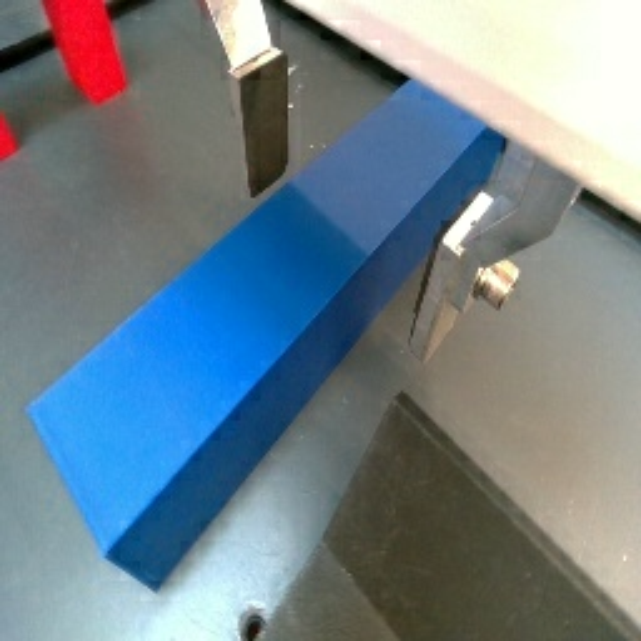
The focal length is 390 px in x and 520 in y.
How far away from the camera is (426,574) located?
9.8 centimetres

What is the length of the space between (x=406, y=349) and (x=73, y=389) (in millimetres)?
111

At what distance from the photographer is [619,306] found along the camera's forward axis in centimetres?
16.4

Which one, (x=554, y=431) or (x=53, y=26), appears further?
(x=53, y=26)

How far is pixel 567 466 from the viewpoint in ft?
0.433

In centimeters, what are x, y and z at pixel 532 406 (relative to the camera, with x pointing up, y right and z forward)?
(-2.3, 8.0, 14.2)

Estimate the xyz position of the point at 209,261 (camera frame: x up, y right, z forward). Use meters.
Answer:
(0.014, -0.032, 0.120)

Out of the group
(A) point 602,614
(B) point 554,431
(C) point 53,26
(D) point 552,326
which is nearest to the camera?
(A) point 602,614

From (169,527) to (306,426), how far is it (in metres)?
0.052

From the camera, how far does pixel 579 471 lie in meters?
0.131

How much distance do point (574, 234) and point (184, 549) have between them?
0.633 ft

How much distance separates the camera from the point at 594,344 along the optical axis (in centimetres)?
15.5

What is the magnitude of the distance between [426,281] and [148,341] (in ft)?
0.278

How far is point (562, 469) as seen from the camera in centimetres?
13.1

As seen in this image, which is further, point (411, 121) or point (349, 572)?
point (411, 121)

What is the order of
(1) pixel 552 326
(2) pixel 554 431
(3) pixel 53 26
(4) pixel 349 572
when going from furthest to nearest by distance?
(3) pixel 53 26
(1) pixel 552 326
(2) pixel 554 431
(4) pixel 349 572

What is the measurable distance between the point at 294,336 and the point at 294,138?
0.126 m

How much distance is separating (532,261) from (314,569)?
0.451ft

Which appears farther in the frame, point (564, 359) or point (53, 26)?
point (53, 26)

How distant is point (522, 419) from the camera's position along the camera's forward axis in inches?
5.49

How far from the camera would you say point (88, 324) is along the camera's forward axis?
15.3 centimetres

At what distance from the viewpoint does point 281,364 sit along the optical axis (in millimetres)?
108

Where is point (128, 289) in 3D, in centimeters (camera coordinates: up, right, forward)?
(1.1, -7.6, 16.1)
